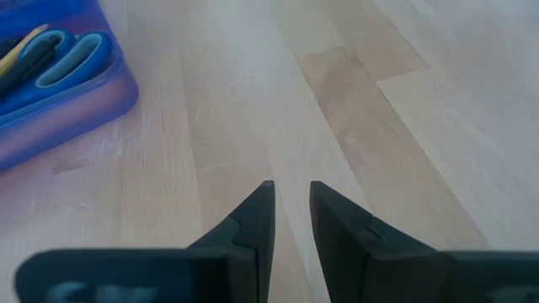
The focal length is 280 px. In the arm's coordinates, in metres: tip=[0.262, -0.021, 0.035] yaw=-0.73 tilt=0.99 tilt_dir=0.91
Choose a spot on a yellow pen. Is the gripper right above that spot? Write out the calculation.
Yellow pen: at (42, 29)
Going straight down, the gripper lands at: (297, 238)
Gap right in the picture ≈ -0.203 m
Gap up in the picture ≈ 0.170 m
Picture right, in the arm's axes = (cos(yaw), sin(yaw)) = (cos(-0.73), sin(-0.73)) = (0.745, -0.667)
Picture up, in the arm's axes = (-sin(yaw), cos(yaw)) = (0.667, 0.745)
Move = gap right × picture right + gap up × picture up = -0.203 × (0.745, -0.667) + 0.170 × (0.667, 0.745) = (-0.038, 0.262) m
New position = tip + move = (0.262, -0.021) + (-0.038, 0.262) = (0.224, 0.241) m
Distance to move = √((-0.038)² + 0.262²) = 0.265 m
Lined up (within 0.02 m)? 0.265 ≥ 0.02, so no
